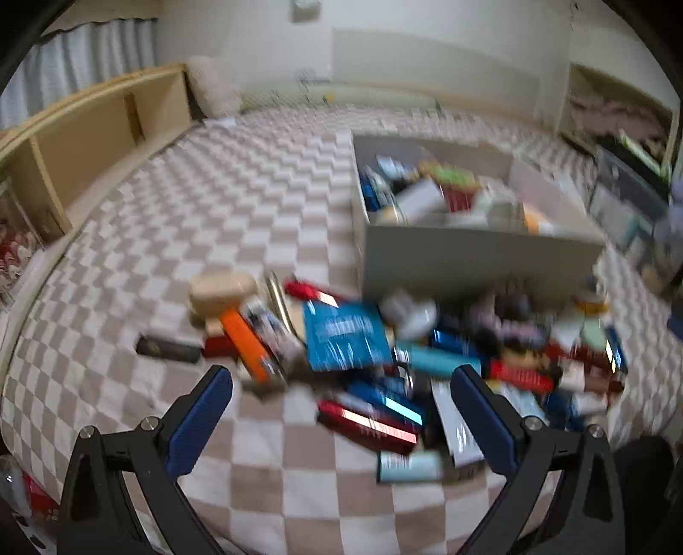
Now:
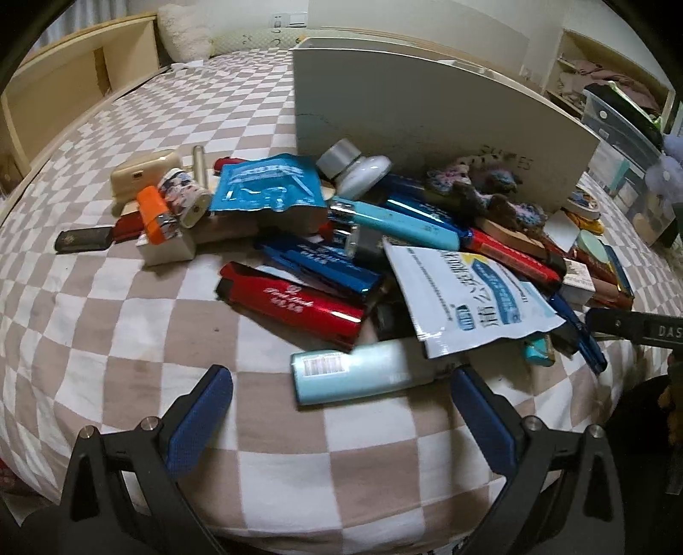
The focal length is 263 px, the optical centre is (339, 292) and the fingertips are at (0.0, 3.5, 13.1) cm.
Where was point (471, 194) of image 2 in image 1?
[493, 333]
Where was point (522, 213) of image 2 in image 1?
[531, 339]
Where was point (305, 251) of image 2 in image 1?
[377, 388]
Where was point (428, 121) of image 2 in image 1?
[467, 269]
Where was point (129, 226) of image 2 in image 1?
[219, 350]
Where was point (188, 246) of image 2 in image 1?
[285, 379]
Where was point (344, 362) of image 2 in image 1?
[406, 462]
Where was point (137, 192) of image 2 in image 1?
[220, 315]
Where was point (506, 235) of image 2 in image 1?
[517, 359]
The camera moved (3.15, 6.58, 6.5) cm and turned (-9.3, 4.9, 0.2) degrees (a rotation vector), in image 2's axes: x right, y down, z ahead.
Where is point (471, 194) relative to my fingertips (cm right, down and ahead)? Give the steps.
Match in image 1: (493, 333)
Lens distortion: too large to triangulate
Depth by eye ≈ 14.4 cm
Right of the camera ≈ 8.4 cm
Down from the camera ≈ -6.3 cm
From the fingertips = (right, down, depth) - fingertips = (8.4, -6.3, 14.4) - (0.0, 3.5, 13.1) = (8.4, -9.8, 1.3) cm
Would the fingertips close on that exact spot? no
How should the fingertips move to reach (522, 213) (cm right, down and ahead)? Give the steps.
Match in image 1: (531, 339)
Lens distortion: too large to triangulate
Depth by eye ≈ 15.2 cm
Right of the camera ≈ 13.5 cm
Down from the camera ≈ -5.8 cm
From the fingertips = (right, down, depth) - fingertips = (13.5, -5.8, 15.2) - (0.0, 3.5, 13.1) = (13.5, -9.3, 2.1) cm
Would the fingertips close on that exact spot? no
